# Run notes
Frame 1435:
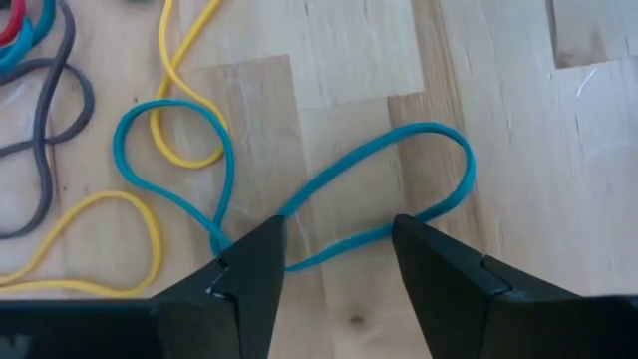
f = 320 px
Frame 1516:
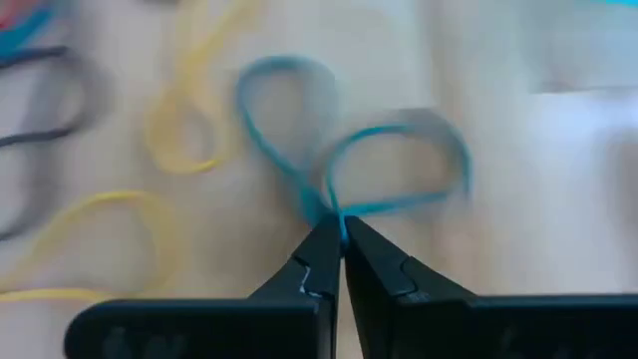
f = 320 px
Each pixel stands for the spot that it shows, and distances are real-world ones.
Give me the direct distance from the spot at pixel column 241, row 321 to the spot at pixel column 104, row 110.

Looks like 0.101 m.

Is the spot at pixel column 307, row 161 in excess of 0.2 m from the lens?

nope

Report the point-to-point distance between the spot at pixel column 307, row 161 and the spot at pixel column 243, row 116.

I'd say 0.026 m.

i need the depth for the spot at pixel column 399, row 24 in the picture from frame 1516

0.117 m or so.

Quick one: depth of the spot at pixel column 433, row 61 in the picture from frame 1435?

The depth is 0.088 m.

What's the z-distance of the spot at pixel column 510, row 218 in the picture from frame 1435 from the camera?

Close to 0.089 m.

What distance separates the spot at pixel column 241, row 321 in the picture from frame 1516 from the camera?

That's 0.034 m.

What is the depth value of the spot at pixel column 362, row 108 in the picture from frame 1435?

Estimated at 0.089 m.

